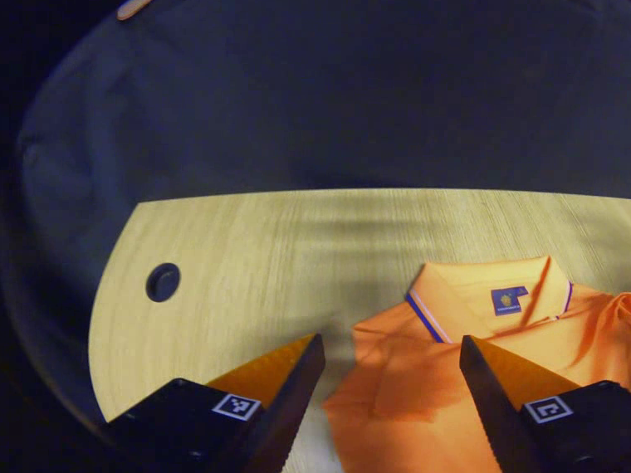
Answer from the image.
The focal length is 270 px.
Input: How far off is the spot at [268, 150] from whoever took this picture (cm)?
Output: 28.3 centimeters
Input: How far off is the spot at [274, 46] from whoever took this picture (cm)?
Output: 16.5 centimeters
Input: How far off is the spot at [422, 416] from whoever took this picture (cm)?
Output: 15.2 centimeters
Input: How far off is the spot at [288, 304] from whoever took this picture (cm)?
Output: 25.1 centimeters
